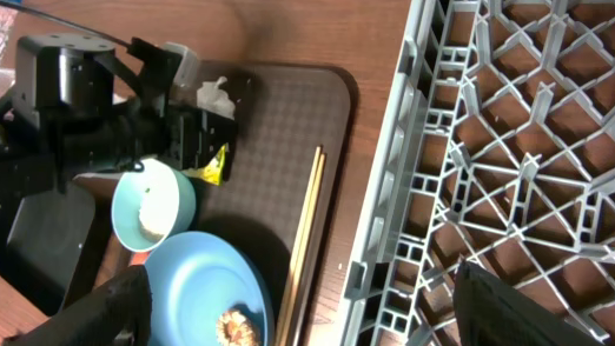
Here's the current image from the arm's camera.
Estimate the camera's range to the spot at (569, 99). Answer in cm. About 33.5 centimetres.
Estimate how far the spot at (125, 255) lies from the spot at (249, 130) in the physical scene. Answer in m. roughly 0.262 metres
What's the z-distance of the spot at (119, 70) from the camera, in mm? Maybe 333 millimetres.
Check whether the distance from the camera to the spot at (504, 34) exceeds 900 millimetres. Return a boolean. False
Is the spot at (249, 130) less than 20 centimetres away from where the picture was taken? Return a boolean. False
